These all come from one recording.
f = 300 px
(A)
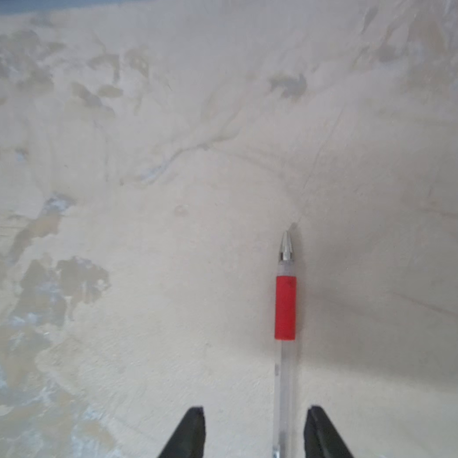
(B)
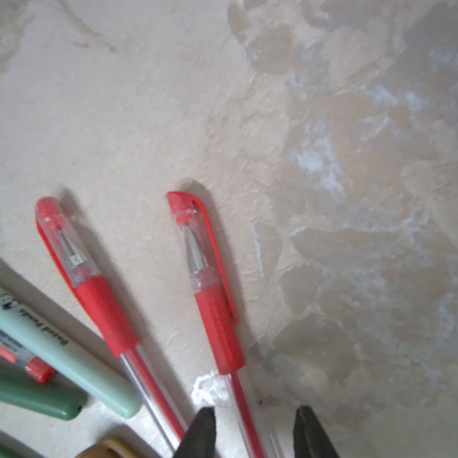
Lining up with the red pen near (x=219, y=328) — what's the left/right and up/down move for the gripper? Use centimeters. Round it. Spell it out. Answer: left one centimetre, then up two centimetres
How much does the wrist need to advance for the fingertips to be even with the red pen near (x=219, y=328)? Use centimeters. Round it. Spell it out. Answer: two centimetres
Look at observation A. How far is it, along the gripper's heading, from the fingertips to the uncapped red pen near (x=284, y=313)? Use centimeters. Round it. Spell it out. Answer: six centimetres
